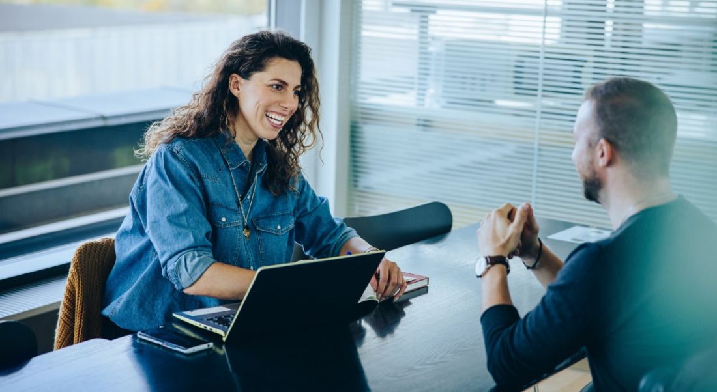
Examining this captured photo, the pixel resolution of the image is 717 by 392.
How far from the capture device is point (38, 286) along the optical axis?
134 inches

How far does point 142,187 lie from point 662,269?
4.43ft

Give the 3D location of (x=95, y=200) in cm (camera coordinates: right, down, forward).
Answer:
(-150, 3, 457)

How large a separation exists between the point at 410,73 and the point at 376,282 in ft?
7.75

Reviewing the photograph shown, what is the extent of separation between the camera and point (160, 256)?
2.03 metres

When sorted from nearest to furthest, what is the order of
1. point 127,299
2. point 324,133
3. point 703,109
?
point 127,299 → point 703,109 → point 324,133

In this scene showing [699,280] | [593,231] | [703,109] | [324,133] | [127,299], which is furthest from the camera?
[324,133]

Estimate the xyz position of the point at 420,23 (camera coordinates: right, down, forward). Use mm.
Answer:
(323, -907, 4195)

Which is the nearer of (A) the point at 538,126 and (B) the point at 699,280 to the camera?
(B) the point at 699,280

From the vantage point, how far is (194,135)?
2201mm

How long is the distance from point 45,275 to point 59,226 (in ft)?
2.04

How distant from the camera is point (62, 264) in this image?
139 inches

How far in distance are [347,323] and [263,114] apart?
695mm

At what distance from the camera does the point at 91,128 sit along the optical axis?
15.2 feet

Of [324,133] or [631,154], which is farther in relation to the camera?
[324,133]

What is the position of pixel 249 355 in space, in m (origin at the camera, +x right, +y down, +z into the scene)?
(-0.23, 0.33, 1.66)

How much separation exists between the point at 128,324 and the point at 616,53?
8.51 ft

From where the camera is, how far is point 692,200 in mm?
3648

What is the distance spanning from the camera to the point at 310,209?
249cm

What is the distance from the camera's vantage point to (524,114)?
398cm

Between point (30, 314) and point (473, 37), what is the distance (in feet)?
8.00

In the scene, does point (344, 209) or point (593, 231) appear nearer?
point (593, 231)

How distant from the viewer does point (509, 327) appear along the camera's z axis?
60.6 inches
